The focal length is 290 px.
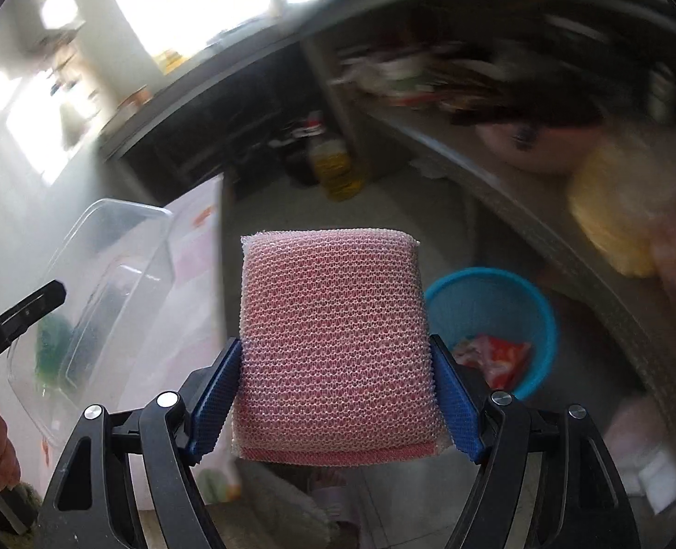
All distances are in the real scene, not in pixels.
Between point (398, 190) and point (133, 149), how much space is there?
1.193 metres

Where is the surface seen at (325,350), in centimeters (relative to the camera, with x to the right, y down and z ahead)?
(-0.5, 2.8, 10.2)

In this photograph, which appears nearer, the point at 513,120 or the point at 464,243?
the point at 513,120

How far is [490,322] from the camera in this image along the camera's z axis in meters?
0.521

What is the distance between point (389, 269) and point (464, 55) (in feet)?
3.193

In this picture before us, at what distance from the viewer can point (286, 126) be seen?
1226 millimetres

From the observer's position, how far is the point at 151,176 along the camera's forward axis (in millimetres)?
1208

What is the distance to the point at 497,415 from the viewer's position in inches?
2.54

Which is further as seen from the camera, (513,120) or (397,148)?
(397,148)

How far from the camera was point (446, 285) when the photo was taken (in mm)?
493

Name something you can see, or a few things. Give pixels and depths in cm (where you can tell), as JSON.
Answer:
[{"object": "pink mesh sponge", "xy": [334, 341]}, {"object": "red wrapper", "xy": [491, 354], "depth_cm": 50.3}, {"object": "blue trash basket", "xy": [496, 289], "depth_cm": 47.4}]

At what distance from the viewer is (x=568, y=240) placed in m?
0.263

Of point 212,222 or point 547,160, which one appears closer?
point 547,160

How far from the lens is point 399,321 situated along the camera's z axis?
106 mm

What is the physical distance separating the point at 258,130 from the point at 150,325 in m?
1.304

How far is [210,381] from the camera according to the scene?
81 mm

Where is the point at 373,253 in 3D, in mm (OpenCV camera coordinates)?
(15, -9, 119)

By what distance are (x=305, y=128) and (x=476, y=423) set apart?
3.622 ft
